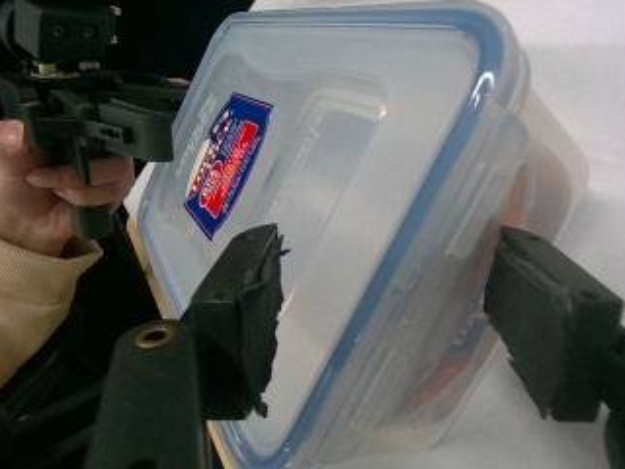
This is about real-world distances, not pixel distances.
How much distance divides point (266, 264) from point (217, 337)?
1.8 cm

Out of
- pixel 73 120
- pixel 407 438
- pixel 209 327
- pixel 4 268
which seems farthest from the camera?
pixel 4 268

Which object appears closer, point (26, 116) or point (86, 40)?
point (26, 116)

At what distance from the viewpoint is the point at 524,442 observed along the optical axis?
0.405 ft

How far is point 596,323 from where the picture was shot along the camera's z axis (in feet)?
0.211

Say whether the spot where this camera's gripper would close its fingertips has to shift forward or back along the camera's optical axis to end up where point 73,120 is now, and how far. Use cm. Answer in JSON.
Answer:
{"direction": "forward", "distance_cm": 11.2}

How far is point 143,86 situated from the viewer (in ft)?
0.917

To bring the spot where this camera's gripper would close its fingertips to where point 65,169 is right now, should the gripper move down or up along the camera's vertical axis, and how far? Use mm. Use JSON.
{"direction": "up", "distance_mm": 47}

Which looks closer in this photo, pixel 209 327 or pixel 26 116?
pixel 209 327

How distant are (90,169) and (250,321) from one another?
23.7cm

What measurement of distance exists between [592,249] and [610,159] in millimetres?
33

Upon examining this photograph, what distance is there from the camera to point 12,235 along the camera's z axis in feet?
1.047

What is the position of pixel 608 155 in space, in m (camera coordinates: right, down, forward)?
(0.102, -0.027, 0.137)

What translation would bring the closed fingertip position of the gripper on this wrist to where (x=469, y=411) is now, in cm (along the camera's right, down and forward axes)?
(3.4, 5.3, 2.8)

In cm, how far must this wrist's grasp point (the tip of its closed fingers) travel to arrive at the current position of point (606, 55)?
12.6

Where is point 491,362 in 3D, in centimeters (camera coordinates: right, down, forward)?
(6.1, 4.4, 14.0)

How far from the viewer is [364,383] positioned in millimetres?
111

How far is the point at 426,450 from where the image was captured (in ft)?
0.472

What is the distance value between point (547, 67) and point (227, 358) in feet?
0.569

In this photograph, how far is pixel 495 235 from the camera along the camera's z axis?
0.301 ft

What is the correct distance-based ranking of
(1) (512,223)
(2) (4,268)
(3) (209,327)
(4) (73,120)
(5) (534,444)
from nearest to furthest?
(3) (209,327), (1) (512,223), (5) (534,444), (4) (73,120), (2) (4,268)

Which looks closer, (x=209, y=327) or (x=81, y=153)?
(x=209, y=327)

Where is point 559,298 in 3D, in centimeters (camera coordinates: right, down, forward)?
(4.1, 1.1, 6.8)

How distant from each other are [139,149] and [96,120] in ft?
0.105

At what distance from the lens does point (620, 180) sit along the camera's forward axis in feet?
0.432

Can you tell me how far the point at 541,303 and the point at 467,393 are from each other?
0.268 ft

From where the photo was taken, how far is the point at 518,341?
8.1 cm
